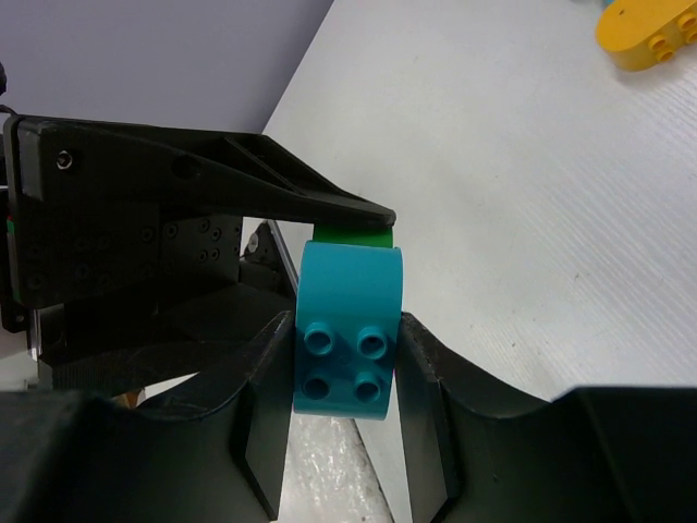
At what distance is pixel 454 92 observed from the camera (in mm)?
403

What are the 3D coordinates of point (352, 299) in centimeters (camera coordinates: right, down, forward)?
(0.2, 1.2, 12.8)

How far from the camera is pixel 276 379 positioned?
10.6 cm

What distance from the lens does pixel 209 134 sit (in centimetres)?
17.7

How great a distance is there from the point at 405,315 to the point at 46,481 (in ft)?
0.37

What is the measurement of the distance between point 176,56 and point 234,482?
2.217 ft

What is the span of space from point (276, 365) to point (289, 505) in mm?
483

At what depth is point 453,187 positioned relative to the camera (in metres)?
0.39

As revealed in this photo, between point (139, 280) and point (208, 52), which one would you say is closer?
point (139, 280)

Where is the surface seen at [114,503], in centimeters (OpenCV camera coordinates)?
(-2.2, 2.4, 4.1)

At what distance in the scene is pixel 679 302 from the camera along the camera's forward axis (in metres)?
0.25

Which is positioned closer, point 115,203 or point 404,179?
point 115,203

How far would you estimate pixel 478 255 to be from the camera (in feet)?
1.18

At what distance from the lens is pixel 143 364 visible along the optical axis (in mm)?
157

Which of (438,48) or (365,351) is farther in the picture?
(438,48)

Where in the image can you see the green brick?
(351, 236)

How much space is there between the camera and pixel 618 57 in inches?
10.78

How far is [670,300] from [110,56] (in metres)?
0.69
